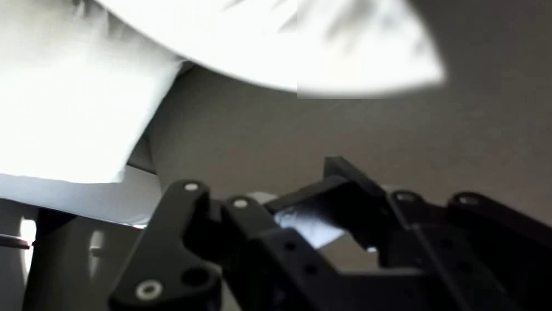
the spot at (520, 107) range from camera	12.7 in
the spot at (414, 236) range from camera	4.0 in
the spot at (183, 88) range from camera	22.3 in
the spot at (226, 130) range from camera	20.0 in
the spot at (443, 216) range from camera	4.9 in
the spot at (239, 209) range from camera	4.6 in
